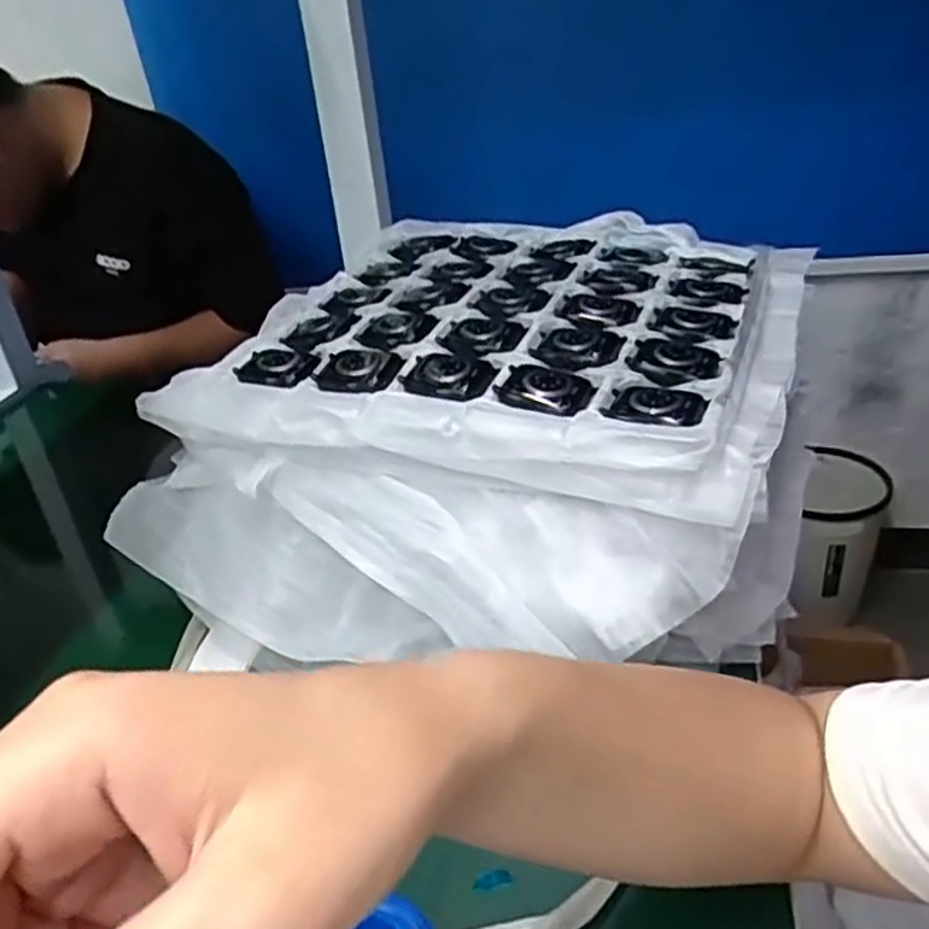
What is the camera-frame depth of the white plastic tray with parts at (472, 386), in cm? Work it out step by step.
Edge pixels: (137, 399), (763, 496)
True size across the view ≈ 38.6 cm
Size in the image = √((763 - 137)² + (496 - 399)²) = 633 px
Focal length ≈ 810 px
Distance = focal length · true size / size in the image = 810 · 38.6 / 633 = 49.4 cm
